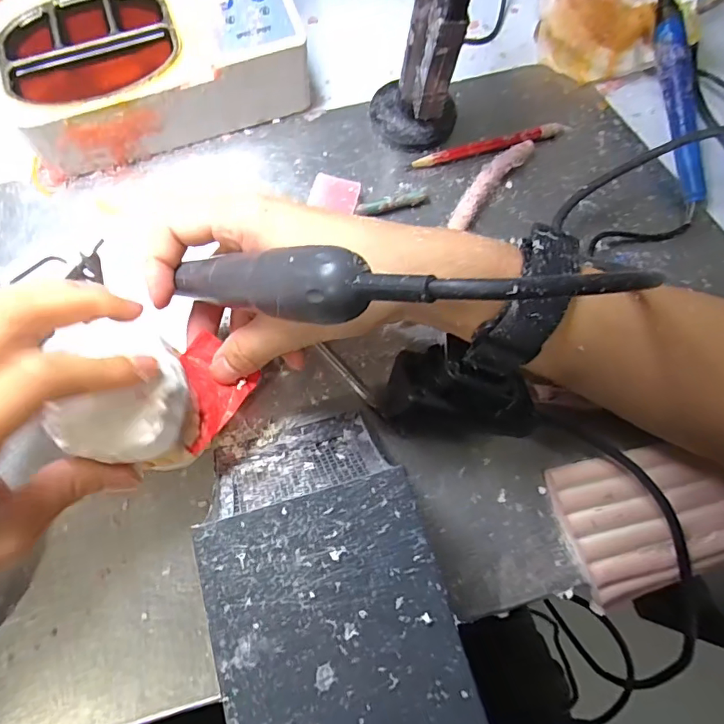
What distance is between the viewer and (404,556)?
0.19 m

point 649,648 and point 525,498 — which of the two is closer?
point 525,498

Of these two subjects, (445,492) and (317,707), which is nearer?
(317,707)

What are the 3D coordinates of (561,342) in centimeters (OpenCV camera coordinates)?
(8.4, -0.9, 22.0)

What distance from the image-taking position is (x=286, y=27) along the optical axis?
283mm

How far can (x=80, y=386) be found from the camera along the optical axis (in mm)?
167

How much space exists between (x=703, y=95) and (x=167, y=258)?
394 mm

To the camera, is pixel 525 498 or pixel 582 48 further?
pixel 582 48

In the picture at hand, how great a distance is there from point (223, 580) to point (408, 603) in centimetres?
6.6

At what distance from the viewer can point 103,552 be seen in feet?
0.83

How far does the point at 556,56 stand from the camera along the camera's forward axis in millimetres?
364

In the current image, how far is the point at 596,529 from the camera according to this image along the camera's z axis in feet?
0.90

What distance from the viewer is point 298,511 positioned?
0.18 m

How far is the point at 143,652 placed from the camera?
0.810ft

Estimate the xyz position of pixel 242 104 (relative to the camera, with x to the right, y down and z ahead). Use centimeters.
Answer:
(-8.0, -17.2, 30.6)

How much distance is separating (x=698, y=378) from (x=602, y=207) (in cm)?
16.2

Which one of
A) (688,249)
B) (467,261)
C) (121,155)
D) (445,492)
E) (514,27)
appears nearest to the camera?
(467,261)

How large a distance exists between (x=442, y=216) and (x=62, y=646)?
0.32 meters

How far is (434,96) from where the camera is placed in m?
0.29

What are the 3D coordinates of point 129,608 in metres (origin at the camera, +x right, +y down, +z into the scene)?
(-0.119, 0.124, 0.250)

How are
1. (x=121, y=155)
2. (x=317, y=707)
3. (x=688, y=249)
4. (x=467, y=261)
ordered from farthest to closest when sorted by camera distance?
(x=688, y=249), (x=121, y=155), (x=467, y=261), (x=317, y=707)

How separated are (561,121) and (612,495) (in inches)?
9.97

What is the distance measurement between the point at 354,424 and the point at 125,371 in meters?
0.13
